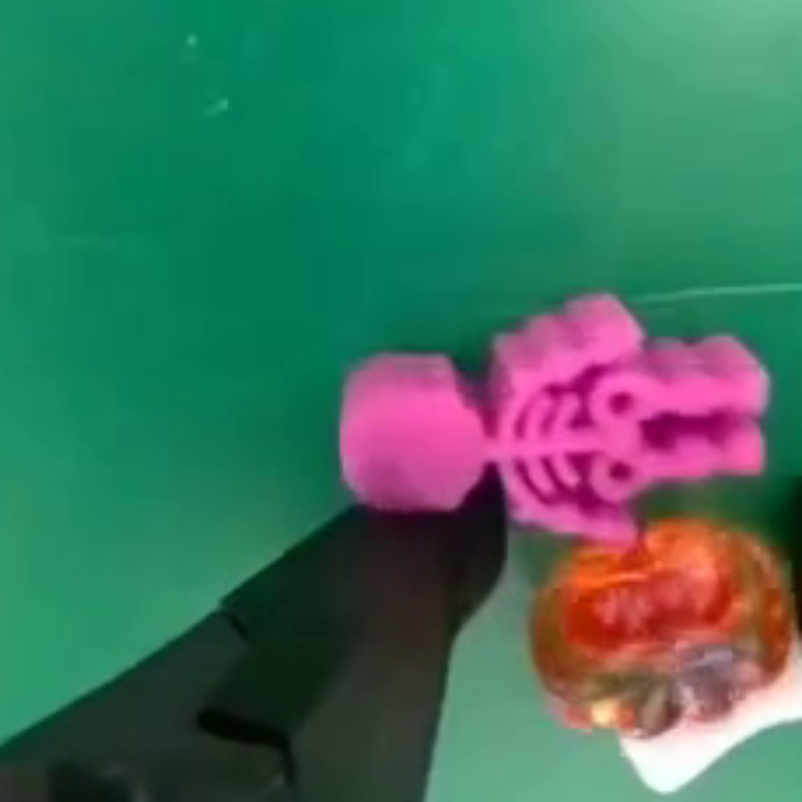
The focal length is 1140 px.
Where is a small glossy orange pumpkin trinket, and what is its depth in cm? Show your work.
Pixel: (663, 621)
Edges: (533, 661), (785, 589)
Size in pixels = sqrt((785 - 533)**2 + (661 - 589)**2) = 262 px
Real size ~ 2.2 cm
Distance from the camera = focal length * real size / size in pixels = 1140 * 2.2 / 262 = 9.6 cm
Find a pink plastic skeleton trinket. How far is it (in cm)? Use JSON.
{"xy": [562, 422], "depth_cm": 8.3}
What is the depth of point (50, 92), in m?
0.076
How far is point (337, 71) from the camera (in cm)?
7.8
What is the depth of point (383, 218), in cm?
8.2
